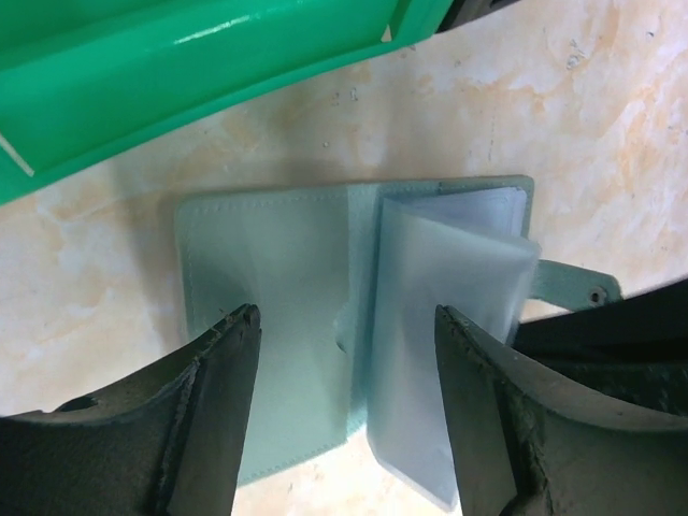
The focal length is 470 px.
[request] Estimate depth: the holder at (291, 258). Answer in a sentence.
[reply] It's roughly 16.3 cm from the lens.
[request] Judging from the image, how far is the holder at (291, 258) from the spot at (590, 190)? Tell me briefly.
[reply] Around 17.1 cm.
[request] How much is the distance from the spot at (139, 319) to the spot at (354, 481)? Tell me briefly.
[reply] About 13.4 cm.
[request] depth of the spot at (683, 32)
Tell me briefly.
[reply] Somewhere near 23.9 cm.
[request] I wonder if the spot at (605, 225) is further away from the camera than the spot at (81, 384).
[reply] Yep
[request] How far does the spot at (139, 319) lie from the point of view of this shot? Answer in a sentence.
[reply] It's roughly 14.5 cm from the lens.
